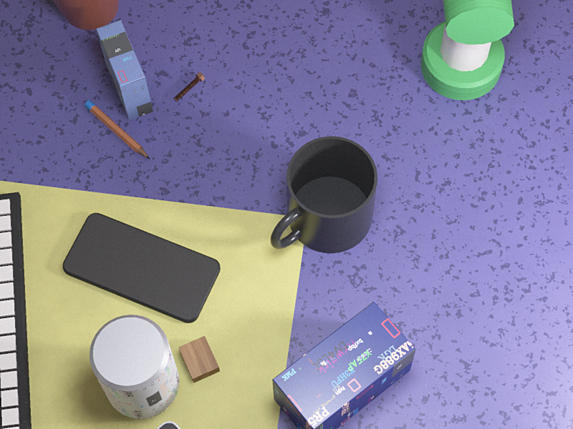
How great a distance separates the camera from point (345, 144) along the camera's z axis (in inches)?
49.03

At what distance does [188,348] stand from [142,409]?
0.083 m

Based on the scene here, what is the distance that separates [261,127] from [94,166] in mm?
187

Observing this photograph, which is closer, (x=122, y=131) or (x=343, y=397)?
(x=343, y=397)

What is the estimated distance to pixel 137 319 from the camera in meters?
1.148

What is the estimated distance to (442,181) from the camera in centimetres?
132.3

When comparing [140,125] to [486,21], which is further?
[140,125]

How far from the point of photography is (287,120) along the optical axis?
135.5cm

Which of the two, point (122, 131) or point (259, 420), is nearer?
point (259, 420)

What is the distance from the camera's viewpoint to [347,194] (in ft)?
4.309

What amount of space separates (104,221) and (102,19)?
246 millimetres

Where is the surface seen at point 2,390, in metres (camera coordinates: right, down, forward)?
(-0.282, 0.175, 1.221)

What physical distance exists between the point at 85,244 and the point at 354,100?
0.335 meters

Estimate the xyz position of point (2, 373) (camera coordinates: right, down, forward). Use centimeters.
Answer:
(-28.3, 15.9, 122.5)

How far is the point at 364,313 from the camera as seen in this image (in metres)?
1.186

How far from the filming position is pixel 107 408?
48.28 inches

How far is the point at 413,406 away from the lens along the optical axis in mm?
1224
